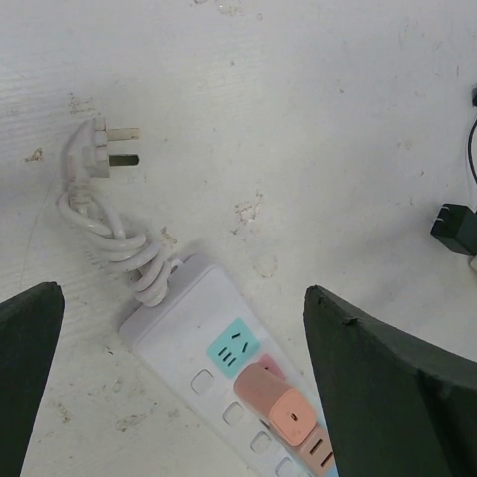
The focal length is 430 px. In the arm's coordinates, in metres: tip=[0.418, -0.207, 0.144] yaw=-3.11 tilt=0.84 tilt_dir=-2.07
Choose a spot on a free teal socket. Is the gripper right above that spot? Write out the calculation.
Free teal socket: pixel (235, 345)
Spot straight below the gripper: (91, 240)
Error right in the picture ≈ 0.094 m
Error up in the picture ≈ -0.081 m
Picture right, in the arm's axes = (cos(yaw), sin(yaw)) = (cos(-3.11), sin(-3.11)) = (-1.000, -0.032)
Picture up, in the arm's axes = (-sin(yaw), cos(yaw)) = (0.032, -1.000)
Move = error right * picture right + error up * picture up = 0.094 * (-1.000, -0.032) + (-0.081) * (0.032, -1.000) = (-0.097, 0.078) m
Goal = tip + move = (0.418, -0.207) + (-0.097, 0.078) = (0.321, -0.129) m
Length of the move = sqrt((-0.097)^2 + 0.078^2) = 0.124 m
Lined up (within 0.02 m)? 0.124 >= 0.02, so no
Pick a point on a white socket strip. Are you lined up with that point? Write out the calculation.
White socket strip: pixel (197, 337)
Spot straight below the gripper: (91, 240)
Error right in the picture ≈ 0.064 m
Error up in the picture ≈ -0.068 m
Picture right, in the arm's axes = (cos(yaw), sin(yaw)) = (cos(-3.11), sin(-3.11)) = (-1.000, -0.032)
Picture up, in the arm's axes = (-sin(yaw), cos(yaw)) = (0.032, -1.000)
Move = error right * picture right + error up * picture up = 0.064 * (-1.000, -0.032) + (-0.068) * (0.032, -1.000) = (-0.066, 0.066) m
Goal = tip + move = (0.418, -0.207) + (-0.066, 0.066) = (0.352, -0.141) m
Length of the move = sqrt((-0.066)^2 + 0.066^2) = 0.093 m
Lined up (within 0.02 m)? 0.093 >= 0.02, so no
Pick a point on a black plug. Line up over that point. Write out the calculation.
Black plug: pixel (460, 231)
Spot straight below the gripper: (91, 240)
Error right in the picture ≈ 0.355 m
Error up in the picture ≈ -0.018 m (measured in the arm's xy plane; from this camera angle, the point appears above the landing spot)
Picture right, in the arm's axes = (cos(yaw), sin(yaw)) = (cos(-3.11), sin(-3.11)) = (-1.000, -0.032)
Picture up, in the arm's axes = (-sin(yaw), cos(yaw)) = (0.032, -1.000)
Move = error right * picture right + error up * picture up = 0.355 * (-1.000, -0.032) + (-0.018) * (0.032, -1.000) = (-0.356, 0.007) m
Goal = tip + move = (0.418, -0.207) + (-0.356, 0.007) = (0.062, -0.200) m
Length of the move = sqrt((-0.356)^2 + 0.007^2) = 0.356 m
Already lined up (within 0.02 m)? 0.356 >= 0.02, so no
